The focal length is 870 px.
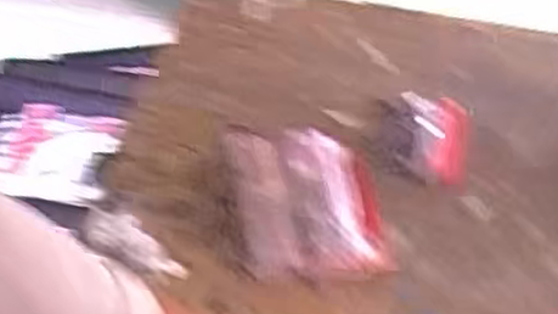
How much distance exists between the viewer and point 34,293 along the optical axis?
12.09 inches

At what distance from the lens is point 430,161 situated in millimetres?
751

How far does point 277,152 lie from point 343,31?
222 mm

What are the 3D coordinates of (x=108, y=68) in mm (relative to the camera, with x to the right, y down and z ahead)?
(-347, -180, 1762)

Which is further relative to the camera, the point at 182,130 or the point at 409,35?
the point at 409,35

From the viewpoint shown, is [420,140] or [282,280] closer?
[282,280]

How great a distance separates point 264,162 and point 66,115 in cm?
109.3

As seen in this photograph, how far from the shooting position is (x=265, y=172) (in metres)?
0.71

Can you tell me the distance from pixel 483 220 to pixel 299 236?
0.16 m

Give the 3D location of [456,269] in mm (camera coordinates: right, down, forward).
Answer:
(135, 86, 685)

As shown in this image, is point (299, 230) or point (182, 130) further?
point (182, 130)

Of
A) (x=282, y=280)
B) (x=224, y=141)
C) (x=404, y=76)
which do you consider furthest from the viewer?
(x=404, y=76)

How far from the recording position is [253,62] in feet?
2.76

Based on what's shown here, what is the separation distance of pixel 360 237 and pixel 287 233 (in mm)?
56

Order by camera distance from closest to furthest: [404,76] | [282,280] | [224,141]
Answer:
[282,280]
[224,141]
[404,76]

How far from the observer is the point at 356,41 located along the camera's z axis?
88.4 centimetres

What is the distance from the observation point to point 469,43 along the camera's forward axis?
2.950 ft

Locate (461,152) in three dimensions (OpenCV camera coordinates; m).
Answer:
(0.154, -0.004, 0.754)

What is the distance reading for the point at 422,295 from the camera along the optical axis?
0.65 meters

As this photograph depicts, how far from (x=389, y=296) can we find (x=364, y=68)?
0.907 ft

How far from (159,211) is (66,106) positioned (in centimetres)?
110.5

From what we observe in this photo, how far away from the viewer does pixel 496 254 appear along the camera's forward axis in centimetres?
69.2

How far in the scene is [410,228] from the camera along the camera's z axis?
71.1 cm
